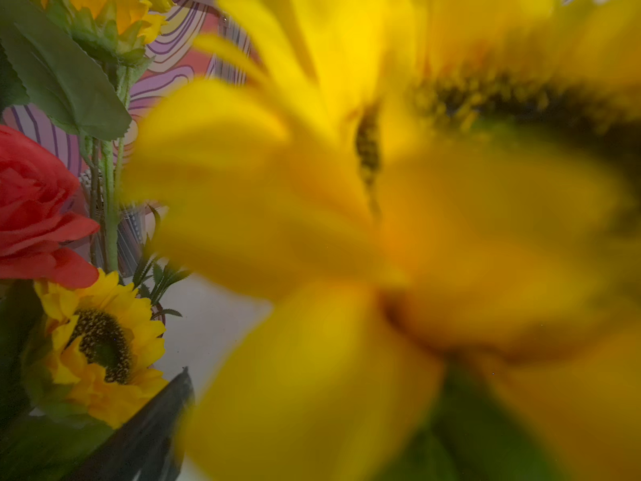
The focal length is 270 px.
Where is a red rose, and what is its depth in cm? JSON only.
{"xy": [1, 199], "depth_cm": 10.9}
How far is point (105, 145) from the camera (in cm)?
21.5
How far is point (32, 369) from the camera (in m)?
0.119
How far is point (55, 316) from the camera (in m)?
0.122
